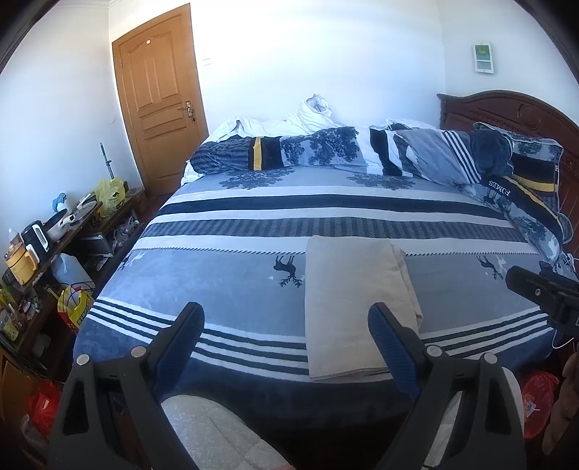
Query: The surface at <244, 111> and the surface at <118, 187>: which one is nearer to the camera?
Result: The closer one is the surface at <118, 187>.
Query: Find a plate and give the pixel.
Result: I can't answer that: there isn't a plate in the photo.
Query: Could you tell me how far apart the wooden door @ <159, 94> and the surface at <406, 159> really are?
Result: The distance is about 2.277 m.
Query: Which one is closer to the lens, the surface at <408, 143> or the bed @ <224, 300>, in this image?
Result: The bed @ <224, 300>, it seems.
Query: Which is nearer to us in this shot, the surface at <134, 403> or the surface at <253, 56>?
Result: Looks like the surface at <134, 403>.
